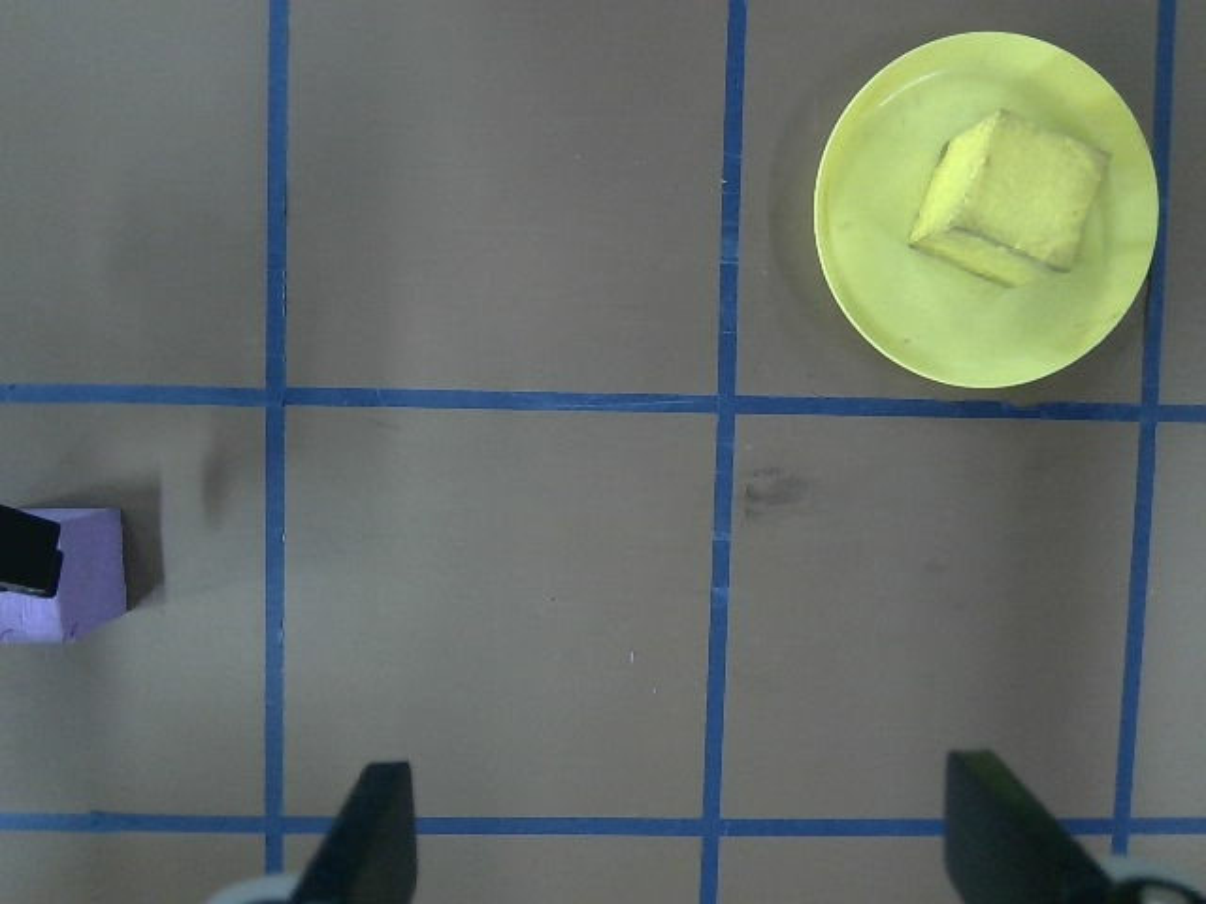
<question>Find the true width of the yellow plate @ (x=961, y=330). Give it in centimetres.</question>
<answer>17.9</answer>
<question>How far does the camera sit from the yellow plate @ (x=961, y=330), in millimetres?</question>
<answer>473</answer>
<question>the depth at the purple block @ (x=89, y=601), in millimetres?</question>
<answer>440</answer>
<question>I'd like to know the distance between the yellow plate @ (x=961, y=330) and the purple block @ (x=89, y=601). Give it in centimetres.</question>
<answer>47.7</answer>
